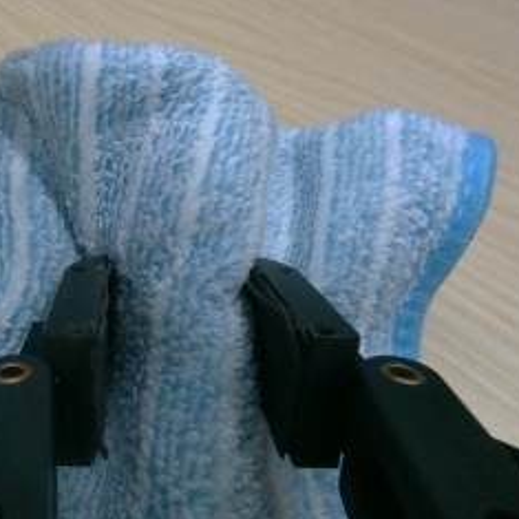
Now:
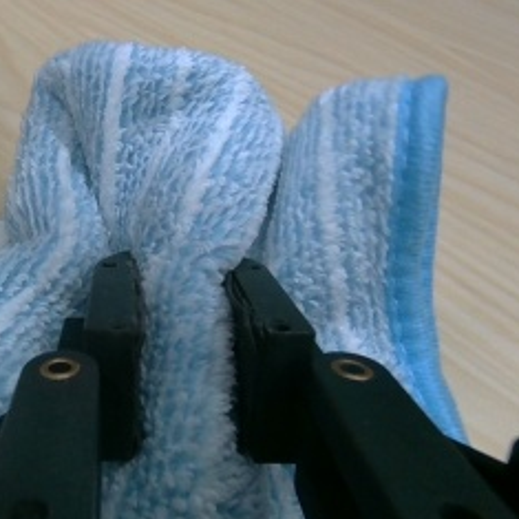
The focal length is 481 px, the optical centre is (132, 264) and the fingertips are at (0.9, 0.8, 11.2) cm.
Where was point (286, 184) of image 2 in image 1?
[310, 266]
